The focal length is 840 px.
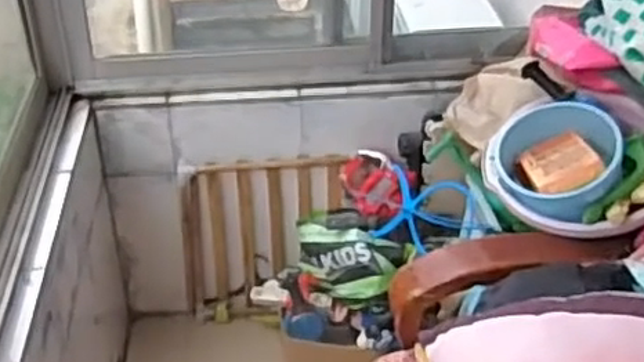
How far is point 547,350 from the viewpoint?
1102 millimetres

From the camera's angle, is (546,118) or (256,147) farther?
(256,147)

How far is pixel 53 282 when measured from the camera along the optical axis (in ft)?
4.535

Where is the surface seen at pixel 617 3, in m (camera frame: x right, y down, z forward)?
(0.560, -0.339, 1.689)

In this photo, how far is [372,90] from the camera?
6.222ft

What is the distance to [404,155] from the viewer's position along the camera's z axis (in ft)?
6.262

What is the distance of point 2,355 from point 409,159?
1019 mm

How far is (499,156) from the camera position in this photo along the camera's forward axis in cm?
171.4

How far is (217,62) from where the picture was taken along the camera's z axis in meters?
1.873

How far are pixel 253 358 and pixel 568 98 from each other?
37.56 inches

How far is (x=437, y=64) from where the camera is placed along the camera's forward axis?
1891 millimetres

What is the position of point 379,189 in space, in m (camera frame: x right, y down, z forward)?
(0.128, 0.021, 1.928)

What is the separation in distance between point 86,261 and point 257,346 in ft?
1.868

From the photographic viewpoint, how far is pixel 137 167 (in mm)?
1942

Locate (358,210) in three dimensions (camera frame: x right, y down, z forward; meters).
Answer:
(0.082, 0.068, 1.946)

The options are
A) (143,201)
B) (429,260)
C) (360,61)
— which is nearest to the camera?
(429,260)

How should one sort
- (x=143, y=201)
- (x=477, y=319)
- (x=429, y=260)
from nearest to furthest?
(x=477, y=319) < (x=429, y=260) < (x=143, y=201)

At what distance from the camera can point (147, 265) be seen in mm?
2184

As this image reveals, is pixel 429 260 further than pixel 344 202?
No

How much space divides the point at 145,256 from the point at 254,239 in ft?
1.003

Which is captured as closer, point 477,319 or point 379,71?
point 477,319

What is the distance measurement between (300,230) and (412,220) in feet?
0.995

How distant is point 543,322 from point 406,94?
0.834 meters
